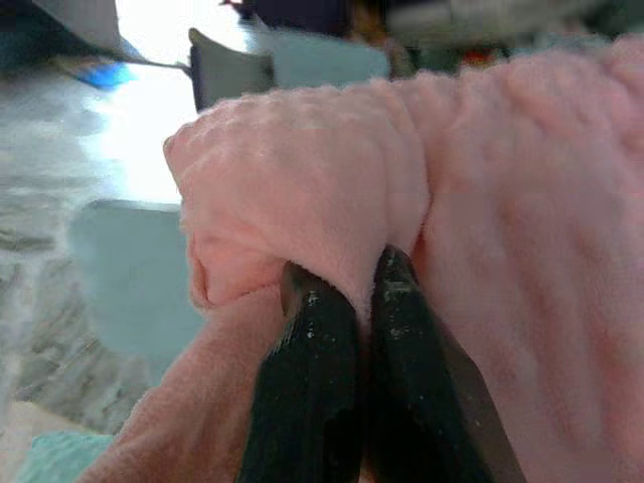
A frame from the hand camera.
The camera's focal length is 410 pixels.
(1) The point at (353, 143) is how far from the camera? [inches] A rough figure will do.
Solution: It's about 4 in away.
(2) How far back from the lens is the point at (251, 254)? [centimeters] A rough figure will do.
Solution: That's 10 cm.
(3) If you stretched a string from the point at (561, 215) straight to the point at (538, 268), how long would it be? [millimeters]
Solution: I get 17 mm.
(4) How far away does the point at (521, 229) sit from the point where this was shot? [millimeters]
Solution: Looks like 104 mm.
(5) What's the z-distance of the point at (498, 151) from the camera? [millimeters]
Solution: Looks like 119 mm.
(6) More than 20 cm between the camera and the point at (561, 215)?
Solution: no
